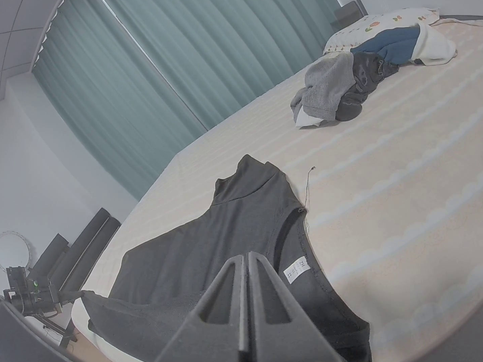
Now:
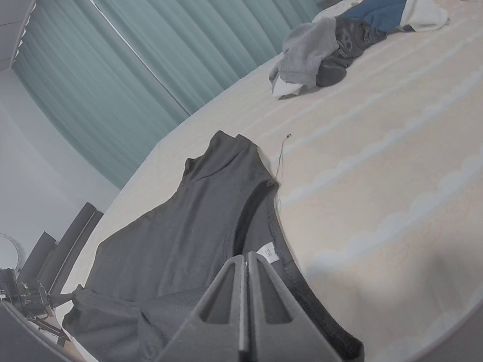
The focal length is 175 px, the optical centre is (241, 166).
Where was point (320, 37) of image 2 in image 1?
[339, 74]
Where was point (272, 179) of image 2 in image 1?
[302, 207]
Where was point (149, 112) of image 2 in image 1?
[168, 125]
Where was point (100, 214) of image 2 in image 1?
[116, 220]
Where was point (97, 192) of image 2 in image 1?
[111, 199]
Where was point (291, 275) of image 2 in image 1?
[319, 280]
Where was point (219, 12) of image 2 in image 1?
[237, 31]
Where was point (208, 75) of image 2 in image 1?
[225, 91]
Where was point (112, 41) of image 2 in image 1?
[133, 55]
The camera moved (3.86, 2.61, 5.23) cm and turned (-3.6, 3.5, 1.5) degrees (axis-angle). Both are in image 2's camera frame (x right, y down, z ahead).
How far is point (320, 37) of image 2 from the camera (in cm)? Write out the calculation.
Same point in image 1: (339, 74)
Lens distortion: too large to triangulate
Depth by eye: about 28.8 cm
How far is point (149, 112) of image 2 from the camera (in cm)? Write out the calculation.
Same point in image 1: (168, 125)
Lens distortion: too large to triangulate
Depth by eye: about 162.8 cm
